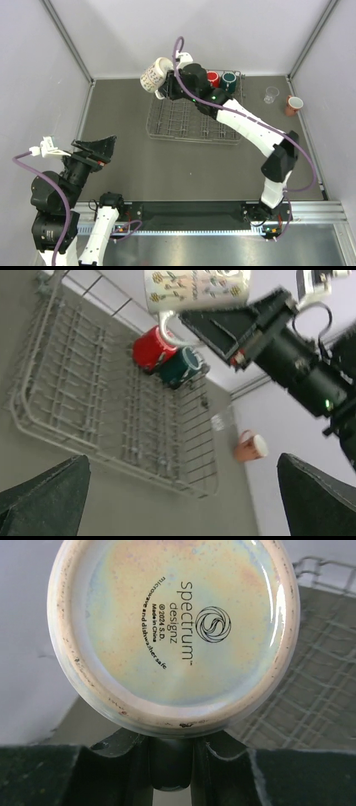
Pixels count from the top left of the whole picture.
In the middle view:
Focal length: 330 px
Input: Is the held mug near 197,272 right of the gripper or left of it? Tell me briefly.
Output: In this image, the held mug near 197,272 sits on the gripper's right.
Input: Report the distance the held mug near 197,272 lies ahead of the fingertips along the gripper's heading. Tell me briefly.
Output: The approach-axis offset between the TCP and the held mug near 197,272 is 10.7 in.
